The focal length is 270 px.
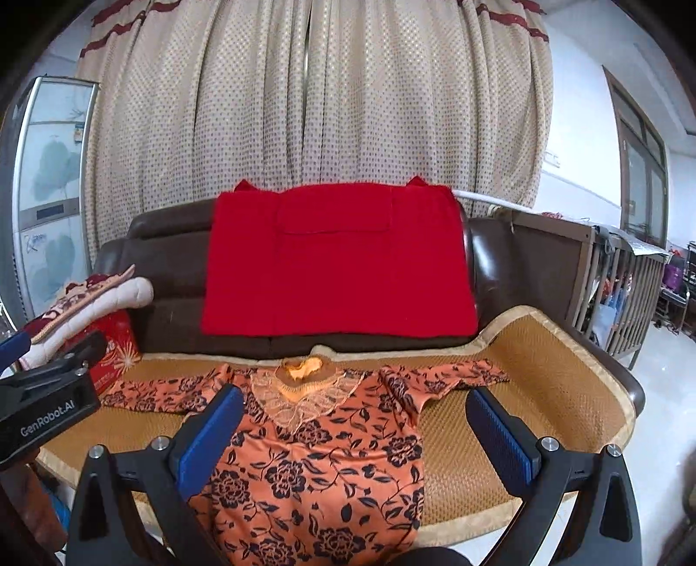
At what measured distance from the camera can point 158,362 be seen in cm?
71.3

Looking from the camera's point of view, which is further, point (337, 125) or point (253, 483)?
point (337, 125)

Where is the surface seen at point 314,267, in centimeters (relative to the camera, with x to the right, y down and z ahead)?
(-12.3, -12.1, 85.7)

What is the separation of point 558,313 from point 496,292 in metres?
0.273

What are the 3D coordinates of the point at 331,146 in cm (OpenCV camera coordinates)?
(-9.2, -71.2, 104.6)

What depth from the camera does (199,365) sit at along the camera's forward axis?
721 millimetres

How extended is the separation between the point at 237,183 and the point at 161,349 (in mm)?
753

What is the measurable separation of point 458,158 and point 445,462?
4.162ft

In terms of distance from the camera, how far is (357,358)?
2.660 feet

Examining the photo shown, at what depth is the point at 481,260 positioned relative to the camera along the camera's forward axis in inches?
38.48

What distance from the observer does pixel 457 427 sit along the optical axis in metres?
0.521

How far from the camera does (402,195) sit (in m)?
0.921

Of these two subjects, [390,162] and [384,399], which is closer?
[384,399]

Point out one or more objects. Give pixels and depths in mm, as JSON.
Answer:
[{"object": "orange blouse", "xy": [313, 461], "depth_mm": 419}, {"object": "sofa mat", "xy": [543, 392], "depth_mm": 532}]

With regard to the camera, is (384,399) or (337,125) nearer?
(384,399)

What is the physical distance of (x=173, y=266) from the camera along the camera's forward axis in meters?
0.818

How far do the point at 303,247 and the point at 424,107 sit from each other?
918mm

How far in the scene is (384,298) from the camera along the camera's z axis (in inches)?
33.78
